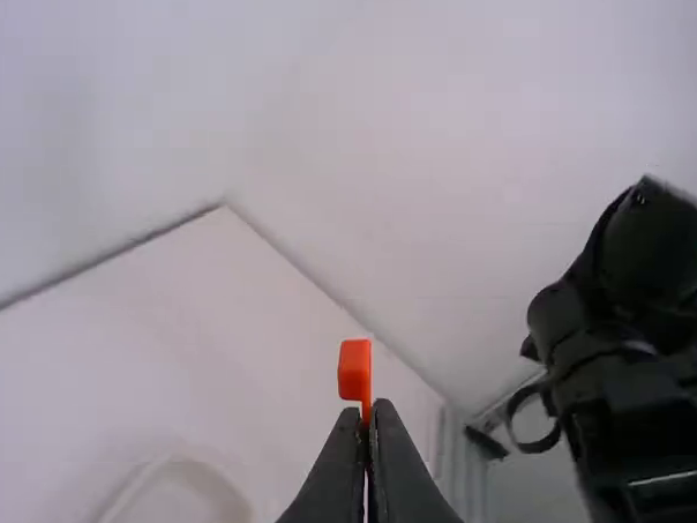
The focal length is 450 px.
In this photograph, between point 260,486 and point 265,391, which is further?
point 265,391

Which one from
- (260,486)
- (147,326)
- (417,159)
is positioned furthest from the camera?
(417,159)

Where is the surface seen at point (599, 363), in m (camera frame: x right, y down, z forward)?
(0.124, 0.050, 0.217)

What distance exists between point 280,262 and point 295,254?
4.5 cm

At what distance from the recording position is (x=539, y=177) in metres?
0.849

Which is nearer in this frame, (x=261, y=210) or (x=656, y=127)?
(x=656, y=127)

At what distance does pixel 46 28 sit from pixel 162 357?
1.417ft

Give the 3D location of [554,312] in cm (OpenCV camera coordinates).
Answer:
(12.4, 3.1, 26.5)

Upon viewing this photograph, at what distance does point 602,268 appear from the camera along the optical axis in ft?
0.791

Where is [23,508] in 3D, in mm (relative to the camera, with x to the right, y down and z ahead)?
(-304, 231, 430)

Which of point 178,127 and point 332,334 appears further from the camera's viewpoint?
point 332,334

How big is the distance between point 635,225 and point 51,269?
0.666 m

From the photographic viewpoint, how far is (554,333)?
25.4 cm

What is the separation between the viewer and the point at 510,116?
825 mm

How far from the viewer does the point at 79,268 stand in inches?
25.95

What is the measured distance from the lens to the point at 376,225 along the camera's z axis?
0.971 metres

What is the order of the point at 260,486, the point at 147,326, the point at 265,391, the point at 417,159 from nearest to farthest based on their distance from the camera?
the point at 260,486 → the point at 147,326 → the point at 265,391 → the point at 417,159

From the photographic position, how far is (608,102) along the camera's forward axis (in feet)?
2.538

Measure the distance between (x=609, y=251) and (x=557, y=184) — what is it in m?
0.675

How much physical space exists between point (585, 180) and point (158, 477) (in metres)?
0.833

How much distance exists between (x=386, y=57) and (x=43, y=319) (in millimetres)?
700

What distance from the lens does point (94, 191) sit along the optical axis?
55.9cm

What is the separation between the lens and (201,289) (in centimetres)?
79.1
